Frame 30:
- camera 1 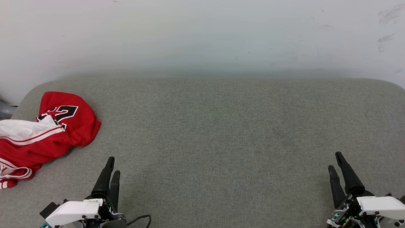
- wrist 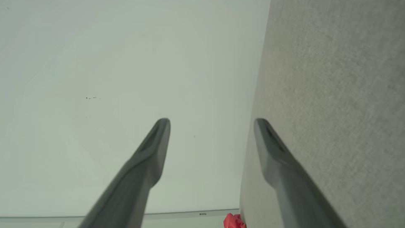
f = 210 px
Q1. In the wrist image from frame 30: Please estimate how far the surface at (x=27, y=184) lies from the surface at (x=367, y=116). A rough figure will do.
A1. About 133 cm apart.

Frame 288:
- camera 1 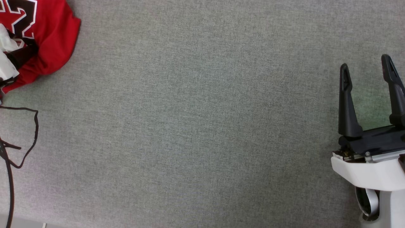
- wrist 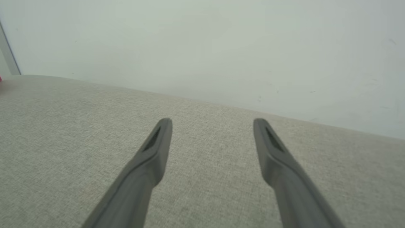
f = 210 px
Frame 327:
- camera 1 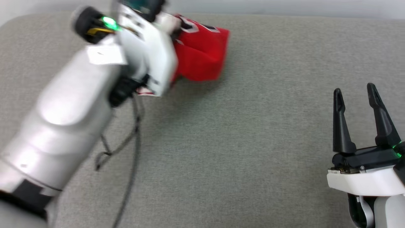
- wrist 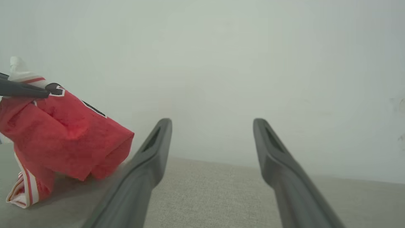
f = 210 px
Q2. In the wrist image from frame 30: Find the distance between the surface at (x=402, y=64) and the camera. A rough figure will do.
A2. It's roughly 11 cm from the lens.

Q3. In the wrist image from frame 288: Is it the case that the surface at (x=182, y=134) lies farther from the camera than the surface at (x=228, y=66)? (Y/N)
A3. N

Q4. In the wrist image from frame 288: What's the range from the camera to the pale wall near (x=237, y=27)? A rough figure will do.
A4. 44 cm from the camera.

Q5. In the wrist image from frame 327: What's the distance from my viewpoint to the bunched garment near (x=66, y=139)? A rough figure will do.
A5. Around 26 cm.

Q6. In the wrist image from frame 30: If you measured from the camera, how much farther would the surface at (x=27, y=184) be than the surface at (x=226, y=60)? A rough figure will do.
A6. I'd say 36 cm.

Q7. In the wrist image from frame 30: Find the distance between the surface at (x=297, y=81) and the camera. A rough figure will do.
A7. Its depth is about 24 cm.

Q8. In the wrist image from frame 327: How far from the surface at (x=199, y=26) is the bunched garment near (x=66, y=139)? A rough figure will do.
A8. Close to 41 cm.

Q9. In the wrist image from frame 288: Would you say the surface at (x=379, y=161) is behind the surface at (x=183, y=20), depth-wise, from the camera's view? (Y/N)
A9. N

